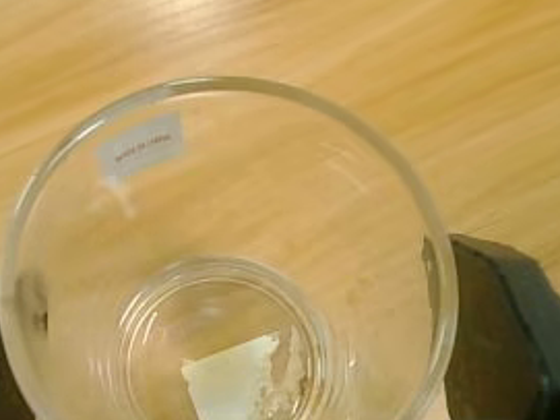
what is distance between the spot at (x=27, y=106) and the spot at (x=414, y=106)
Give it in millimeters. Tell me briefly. The segment joining the spot at (x=27, y=106) and the spot at (x=414, y=106) has a length of 124mm.
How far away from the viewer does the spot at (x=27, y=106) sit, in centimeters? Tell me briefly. In this image, the depth of the spot at (x=27, y=106) is roughly 19.4cm.
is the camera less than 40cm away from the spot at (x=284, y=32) yes
